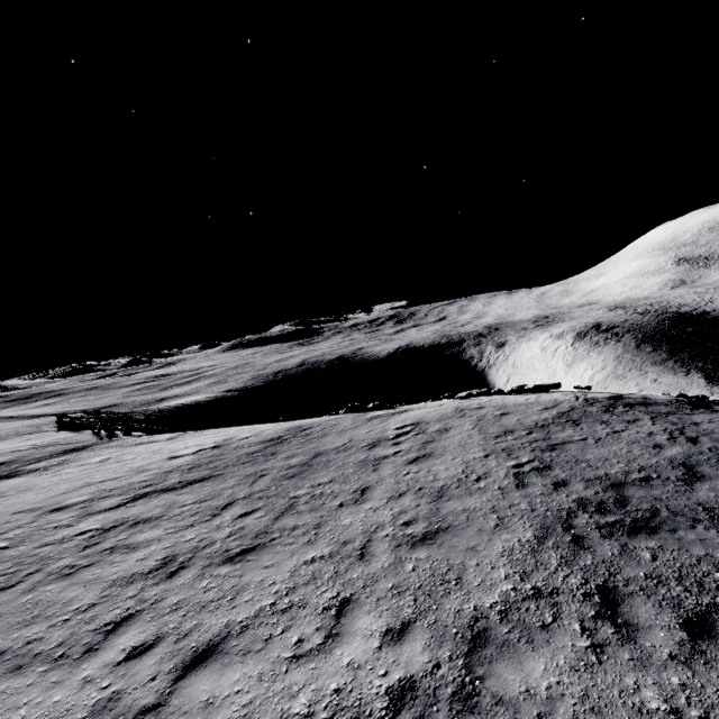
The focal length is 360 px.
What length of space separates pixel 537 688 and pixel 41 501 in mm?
17135

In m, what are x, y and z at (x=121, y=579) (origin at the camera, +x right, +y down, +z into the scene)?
(-5.19, 4.79, 7.85)

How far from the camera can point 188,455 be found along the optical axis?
16.6 metres

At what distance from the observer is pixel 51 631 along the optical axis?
6590mm

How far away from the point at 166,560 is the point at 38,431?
3673 cm

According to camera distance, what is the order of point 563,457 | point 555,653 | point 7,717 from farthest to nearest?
point 563,457 > point 7,717 > point 555,653

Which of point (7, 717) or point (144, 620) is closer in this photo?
point (7, 717)

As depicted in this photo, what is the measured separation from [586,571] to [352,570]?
408 centimetres

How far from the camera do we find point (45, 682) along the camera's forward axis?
5.52 metres

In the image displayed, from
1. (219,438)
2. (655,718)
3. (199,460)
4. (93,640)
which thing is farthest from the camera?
(219,438)

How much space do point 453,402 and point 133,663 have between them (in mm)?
16155

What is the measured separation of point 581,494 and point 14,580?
532 inches

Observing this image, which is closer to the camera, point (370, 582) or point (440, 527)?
point (370, 582)

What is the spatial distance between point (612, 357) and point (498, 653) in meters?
73.1

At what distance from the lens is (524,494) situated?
862 centimetres

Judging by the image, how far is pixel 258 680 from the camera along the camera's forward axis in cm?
497

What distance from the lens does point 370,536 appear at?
310 inches

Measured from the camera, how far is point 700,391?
152 feet

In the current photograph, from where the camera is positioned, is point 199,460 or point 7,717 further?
point 199,460

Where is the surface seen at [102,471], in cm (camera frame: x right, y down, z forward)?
(-1170, 510, 1639)

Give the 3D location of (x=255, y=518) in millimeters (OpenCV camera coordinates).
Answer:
(-2757, 4218, 9539)

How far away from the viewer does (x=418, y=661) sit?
4.85 meters

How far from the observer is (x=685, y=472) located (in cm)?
886
